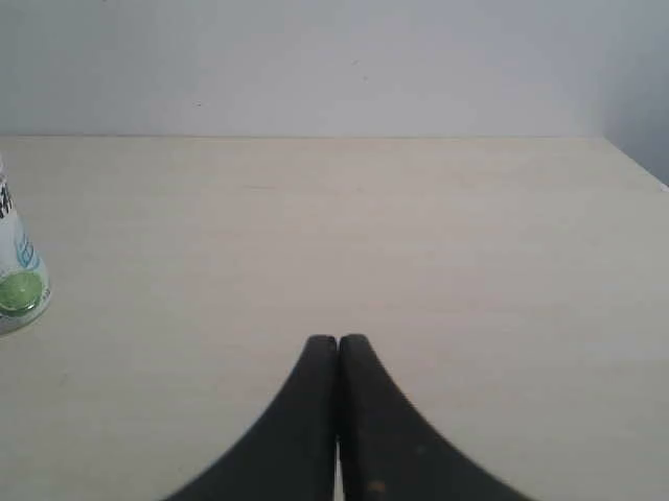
i need the depth for the point at x=301, y=64
(Unit: centimetres) -> 64.3 centimetres.
Estimate depth: the point at x=473, y=116. (Unit: centimetres) -> 70.5 centimetres.
distance from camera to the point at x=16, y=297, in centimetres? -> 35.1 centimetres.
Which is more close to camera, the point at x=262, y=283 or the point at x=545, y=182? -> The point at x=262, y=283.
Say the depth of the point at x=197, y=78. (Unit: centimetres) -> 64.4 centimetres.
Camera distance of the point at x=523, y=23, in centimetres? -> 63.6 centimetres.
